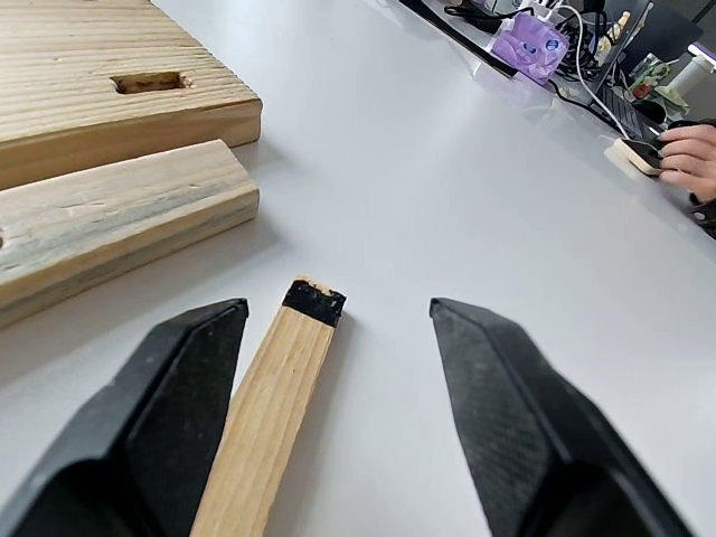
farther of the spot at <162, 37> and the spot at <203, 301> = spot at <162, 37>
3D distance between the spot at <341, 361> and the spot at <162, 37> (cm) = 20.5
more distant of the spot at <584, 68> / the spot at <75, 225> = spot at <584, 68>
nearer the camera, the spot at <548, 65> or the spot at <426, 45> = spot at <426, 45>
